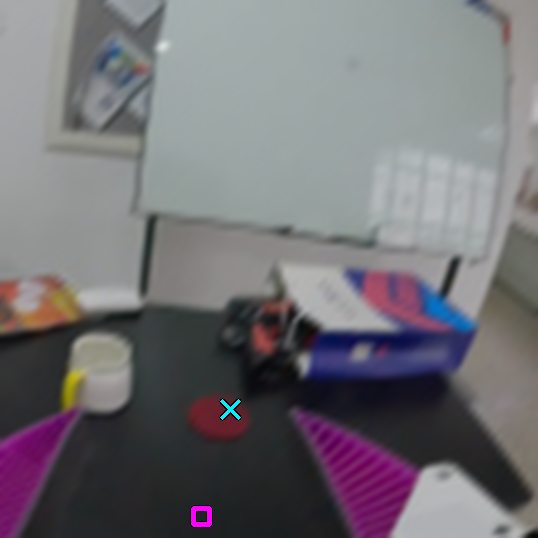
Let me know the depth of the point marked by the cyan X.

The point marked by the cyan X sits about 618 millimetres away.

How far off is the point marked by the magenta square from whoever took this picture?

Estimated at 427 millimetres.

